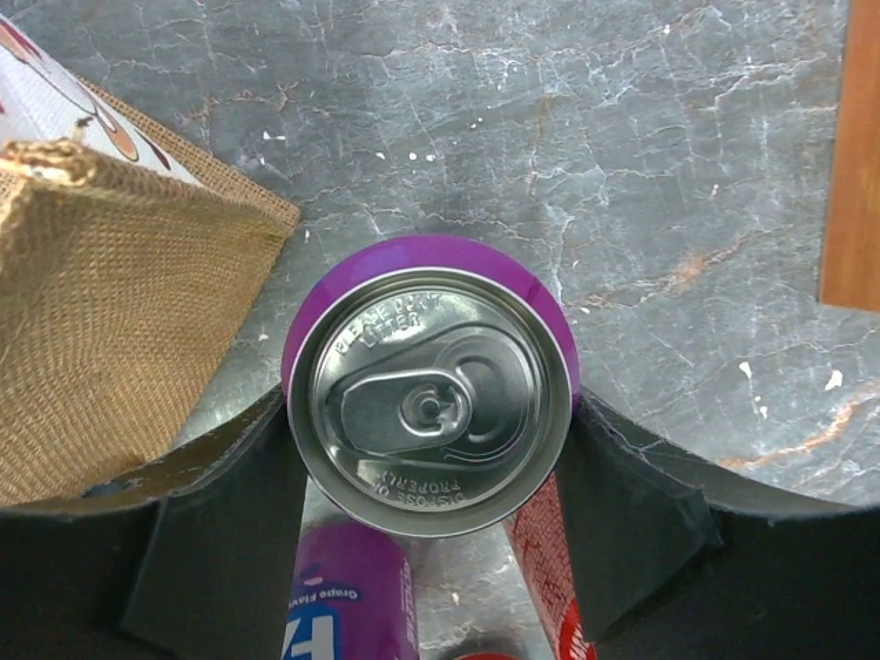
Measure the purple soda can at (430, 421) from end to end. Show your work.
Actual size: about 6.7 cm
Edges: (430, 235), (430, 536)
Size in pixels = 536 - 235 = 301 px
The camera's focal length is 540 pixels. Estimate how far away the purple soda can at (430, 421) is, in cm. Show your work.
Depth = focal length * actual size / size in pixels = 540 * 6.7 / 301 = 12.0 cm
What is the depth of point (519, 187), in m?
0.23
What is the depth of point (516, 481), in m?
0.12
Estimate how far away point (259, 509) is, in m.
0.10
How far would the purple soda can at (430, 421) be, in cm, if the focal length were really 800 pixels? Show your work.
Depth = focal length * actual size / size in pixels = 800 * 6.7 / 301 = 17.8 cm
